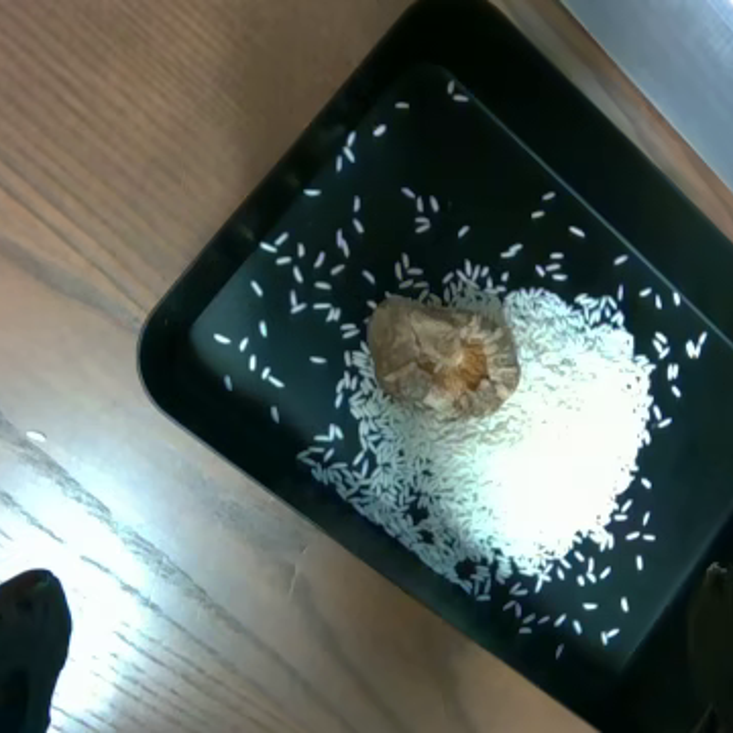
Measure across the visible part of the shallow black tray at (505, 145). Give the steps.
Real size ≈ 19.4 cm
Edges: (381, 571), (676, 192)
Size in pixels = √((676 - 381)² + (571 - 192)²) = 480 px
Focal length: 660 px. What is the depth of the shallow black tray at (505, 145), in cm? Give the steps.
Depth = focal length × real size / size in pixels = 660 × 19.4 / 480 = 26.7 cm
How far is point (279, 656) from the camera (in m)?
0.271
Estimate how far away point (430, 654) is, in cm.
28.6
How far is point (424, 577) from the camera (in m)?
0.278
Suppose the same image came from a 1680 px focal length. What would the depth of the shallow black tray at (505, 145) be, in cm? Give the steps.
Depth = focal length × real size / size in pixels = 1680 × 19.4 / 480 = 67.9 cm
